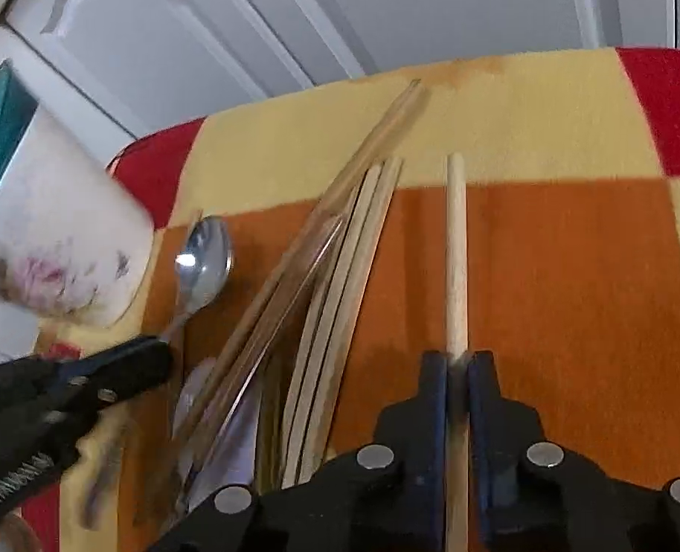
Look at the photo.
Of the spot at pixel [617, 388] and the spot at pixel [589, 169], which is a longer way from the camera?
The spot at pixel [589, 169].

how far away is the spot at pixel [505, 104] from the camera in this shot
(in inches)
6.8 inches.

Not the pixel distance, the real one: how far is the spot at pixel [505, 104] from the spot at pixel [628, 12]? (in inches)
12.3 inches.

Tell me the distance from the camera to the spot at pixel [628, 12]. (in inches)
12.8 inches.

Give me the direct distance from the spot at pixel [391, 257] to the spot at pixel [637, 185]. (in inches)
3.7 inches.

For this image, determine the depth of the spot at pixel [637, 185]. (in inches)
5.1 inches.

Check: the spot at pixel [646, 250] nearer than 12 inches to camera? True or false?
True.

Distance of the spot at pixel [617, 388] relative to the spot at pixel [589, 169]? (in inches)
3.1 inches.

